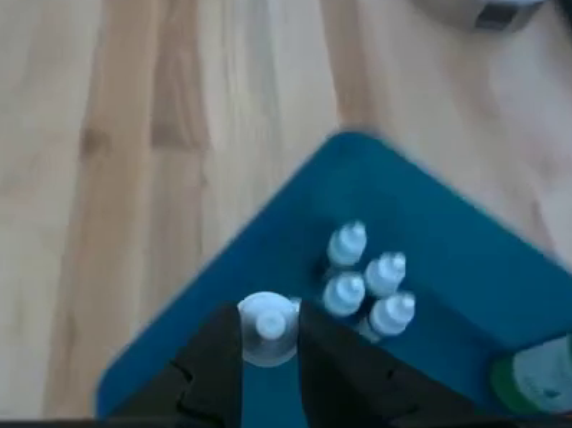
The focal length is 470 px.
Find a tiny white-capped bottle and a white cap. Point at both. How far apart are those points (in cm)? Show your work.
Tiny white-capped bottle: pixel (385, 270), depth ~ 22.9 cm
White cap: pixel (347, 243), depth ~ 23.6 cm
Offset across the image ~ 2.2 cm
Depth offset = 23.6 - 22.9 = 0.7 cm
Straight-line distance = sqrt(offset across the image**2 + depth offset**2) = sqrt(2.2**2 + 0.7**2) = 2.3 cm
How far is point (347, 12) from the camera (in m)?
0.383
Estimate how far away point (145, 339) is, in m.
0.180
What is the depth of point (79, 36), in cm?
33.5
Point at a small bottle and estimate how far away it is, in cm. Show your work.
Location: (385, 323)
Edges: (374, 304), (404, 329)
Size in the image = sqrt((404 - 374)**2 + (329 - 304)**2) = 39 px
Real size ~ 1.8 cm
Depth = focal length * real size / size in the image = 470 * 1.8 / 39 = 21.7 cm
